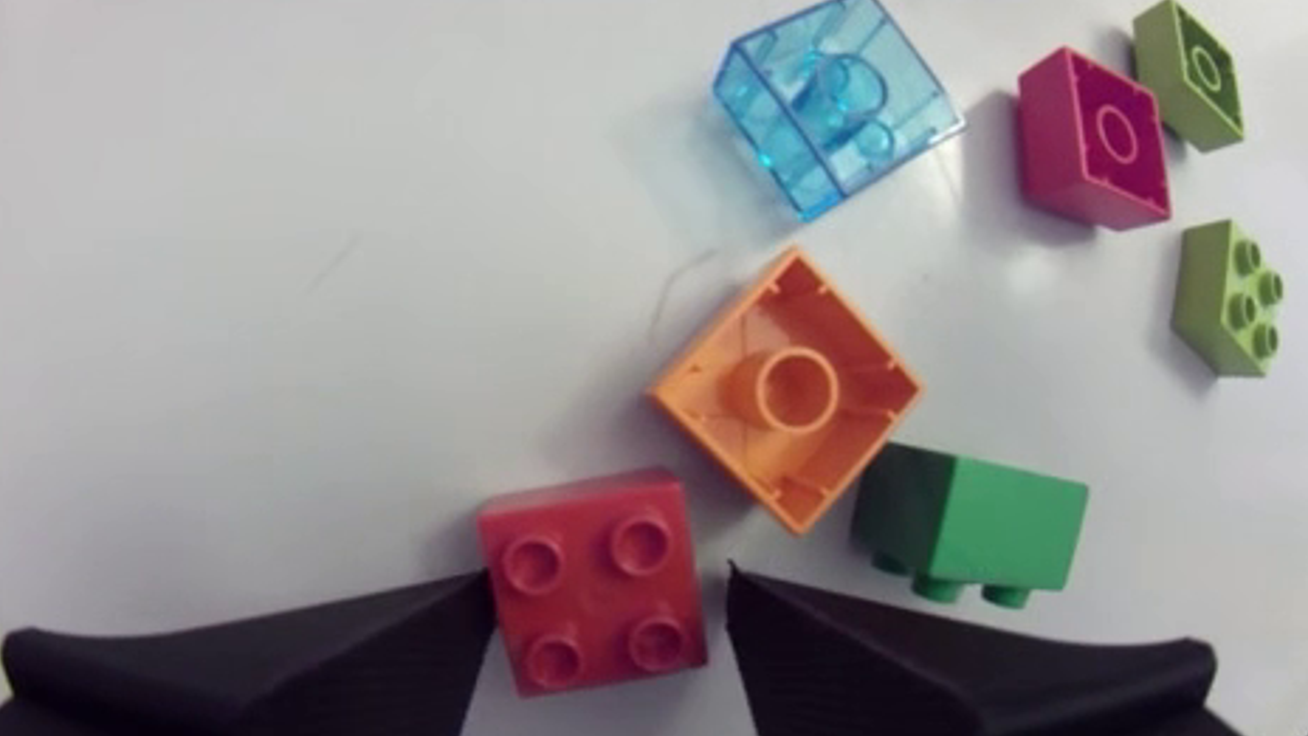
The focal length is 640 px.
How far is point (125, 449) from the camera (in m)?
0.11
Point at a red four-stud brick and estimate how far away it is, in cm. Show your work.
Pixel: (590, 585)
Endpoints: (495, 601), (695, 565)
Size in pixels = sqrt((695 - 495)**2 + (601 - 565)**2) = 203 px
Real size ~ 3.1 cm
Depth = focal length * real size / size in pixels = 640 * 3.1 / 203 = 9.8 cm
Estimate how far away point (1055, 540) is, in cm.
8.6
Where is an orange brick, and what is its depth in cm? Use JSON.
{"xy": [782, 384], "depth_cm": 9.8}
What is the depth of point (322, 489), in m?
0.11
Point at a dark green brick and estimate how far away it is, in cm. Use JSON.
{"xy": [971, 517], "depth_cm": 8.5}
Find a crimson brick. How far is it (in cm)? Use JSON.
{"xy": [1089, 131], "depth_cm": 9.5}
